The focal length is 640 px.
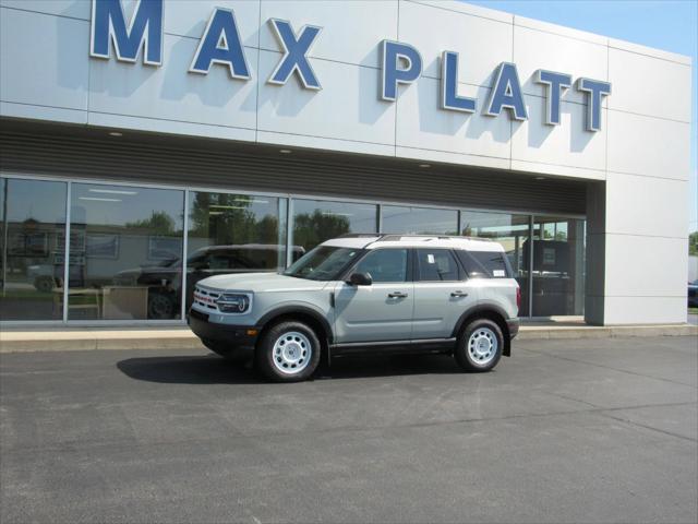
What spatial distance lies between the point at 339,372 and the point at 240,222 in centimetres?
517

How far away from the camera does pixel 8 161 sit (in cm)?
1130

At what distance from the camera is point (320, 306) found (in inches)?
324

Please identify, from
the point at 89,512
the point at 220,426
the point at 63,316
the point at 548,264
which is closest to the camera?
the point at 89,512

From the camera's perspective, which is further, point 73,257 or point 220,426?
point 73,257

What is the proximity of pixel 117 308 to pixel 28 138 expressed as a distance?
3.47 metres

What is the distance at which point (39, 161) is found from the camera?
11492 mm

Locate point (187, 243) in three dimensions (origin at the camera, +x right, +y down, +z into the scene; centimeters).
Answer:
(-321, -36, 1261)

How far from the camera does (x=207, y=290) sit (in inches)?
327

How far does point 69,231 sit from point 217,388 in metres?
5.78

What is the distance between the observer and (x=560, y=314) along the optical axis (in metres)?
16.7

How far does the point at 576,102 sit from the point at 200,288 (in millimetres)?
10173

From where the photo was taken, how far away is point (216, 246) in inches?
510

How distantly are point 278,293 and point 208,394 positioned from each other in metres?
1.52

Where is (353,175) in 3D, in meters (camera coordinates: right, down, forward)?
(0.11, -1.90, 13.98)

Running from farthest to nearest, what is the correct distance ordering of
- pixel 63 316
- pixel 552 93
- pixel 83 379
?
pixel 552 93
pixel 63 316
pixel 83 379

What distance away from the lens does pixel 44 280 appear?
11.6m

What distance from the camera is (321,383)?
26.9 ft

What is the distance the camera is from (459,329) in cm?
920

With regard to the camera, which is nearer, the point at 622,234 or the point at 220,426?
the point at 220,426

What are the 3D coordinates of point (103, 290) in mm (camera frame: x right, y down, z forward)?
(-4674, 549, 12094)

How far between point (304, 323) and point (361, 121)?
5344mm

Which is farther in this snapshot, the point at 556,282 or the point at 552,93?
the point at 556,282
